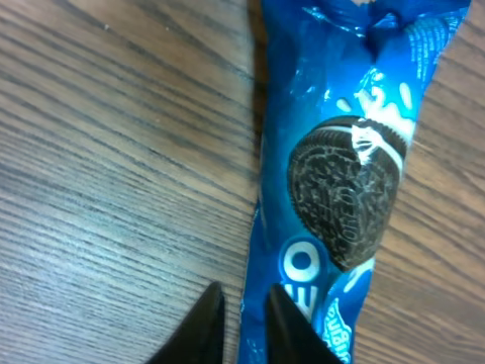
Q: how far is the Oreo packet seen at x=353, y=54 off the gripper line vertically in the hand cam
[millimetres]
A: Up: 66 mm
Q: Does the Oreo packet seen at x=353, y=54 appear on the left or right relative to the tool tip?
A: Right
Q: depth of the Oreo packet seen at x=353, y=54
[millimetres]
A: Roughly 84 mm
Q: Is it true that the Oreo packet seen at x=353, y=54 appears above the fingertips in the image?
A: Yes
